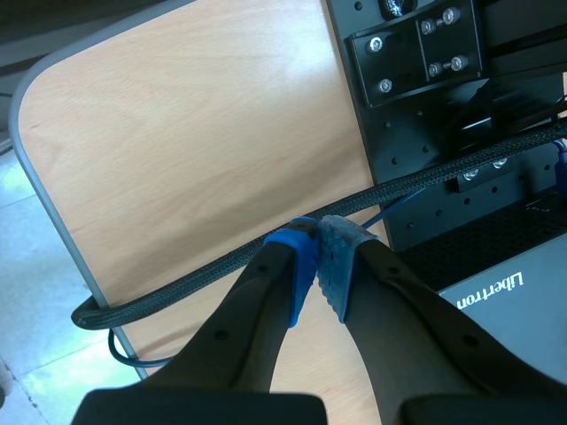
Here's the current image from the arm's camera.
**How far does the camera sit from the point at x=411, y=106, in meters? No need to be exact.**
0.28 meters

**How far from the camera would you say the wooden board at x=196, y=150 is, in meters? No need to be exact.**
0.26 meters

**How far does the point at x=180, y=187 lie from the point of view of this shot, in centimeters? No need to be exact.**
26 centimeters

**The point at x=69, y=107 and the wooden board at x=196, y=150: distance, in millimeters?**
87 millimeters

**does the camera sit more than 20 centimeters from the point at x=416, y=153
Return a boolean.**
true

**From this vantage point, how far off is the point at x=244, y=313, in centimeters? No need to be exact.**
8 centimeters

